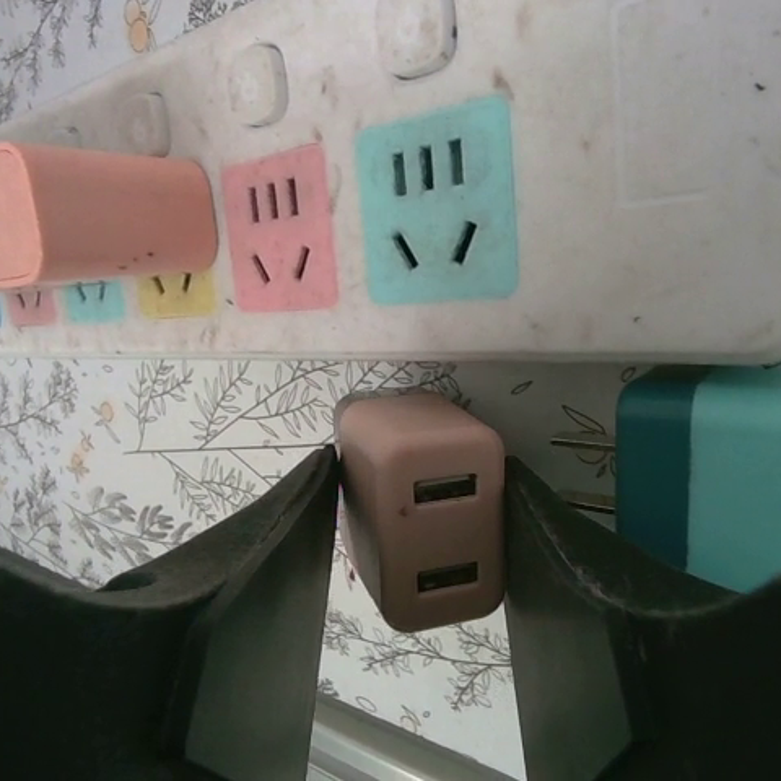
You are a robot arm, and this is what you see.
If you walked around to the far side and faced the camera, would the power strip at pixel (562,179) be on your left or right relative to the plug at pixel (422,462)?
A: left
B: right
A
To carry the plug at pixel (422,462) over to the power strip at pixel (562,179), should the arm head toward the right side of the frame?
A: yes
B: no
A
